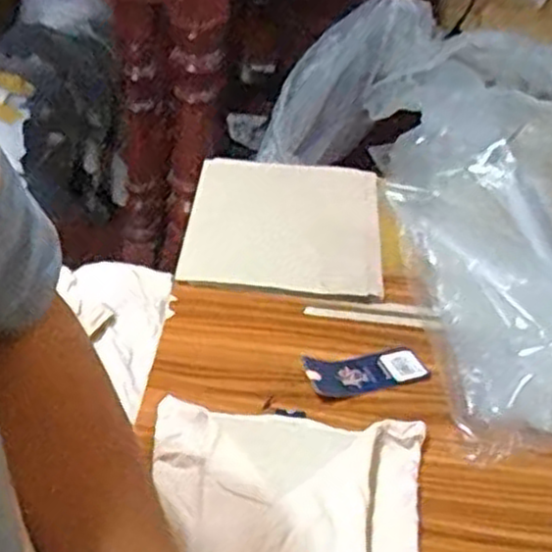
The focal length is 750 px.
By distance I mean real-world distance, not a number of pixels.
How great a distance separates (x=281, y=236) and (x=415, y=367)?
236 mm

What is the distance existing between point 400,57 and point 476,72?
0.175 metres

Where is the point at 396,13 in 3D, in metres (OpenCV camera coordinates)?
(0.254, -0.567, 1.766)

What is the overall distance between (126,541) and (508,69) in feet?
5.336

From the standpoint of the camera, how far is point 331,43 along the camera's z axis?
185.1cm

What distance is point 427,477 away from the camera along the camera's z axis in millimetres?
619

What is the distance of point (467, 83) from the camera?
1.750m

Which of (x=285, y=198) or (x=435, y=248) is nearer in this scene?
(x=435, y=248)

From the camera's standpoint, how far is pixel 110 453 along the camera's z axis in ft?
1.204

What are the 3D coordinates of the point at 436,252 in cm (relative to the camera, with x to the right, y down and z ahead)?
(14.7, -2.0, 73.3)

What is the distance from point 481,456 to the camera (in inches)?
24.68

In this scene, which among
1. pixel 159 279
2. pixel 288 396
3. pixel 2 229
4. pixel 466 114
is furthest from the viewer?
pixel 466 114

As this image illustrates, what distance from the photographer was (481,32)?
1779 mm

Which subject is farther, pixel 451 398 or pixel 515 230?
pixel 515 230

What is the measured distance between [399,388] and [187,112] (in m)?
1.397

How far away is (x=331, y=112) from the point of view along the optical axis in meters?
1.880

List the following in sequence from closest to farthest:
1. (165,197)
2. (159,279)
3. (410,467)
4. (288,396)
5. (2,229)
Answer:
(2,229), (410,467), (288,396), (159,279), (165,197)

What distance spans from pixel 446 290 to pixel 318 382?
149 millimetres

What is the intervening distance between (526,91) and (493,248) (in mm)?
949

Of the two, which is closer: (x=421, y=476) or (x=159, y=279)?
(x=421, y=476)

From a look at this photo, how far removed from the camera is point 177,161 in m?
1.913

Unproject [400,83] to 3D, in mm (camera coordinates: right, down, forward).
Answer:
(271, -424, 1796)

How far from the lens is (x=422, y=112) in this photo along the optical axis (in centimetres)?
177.1
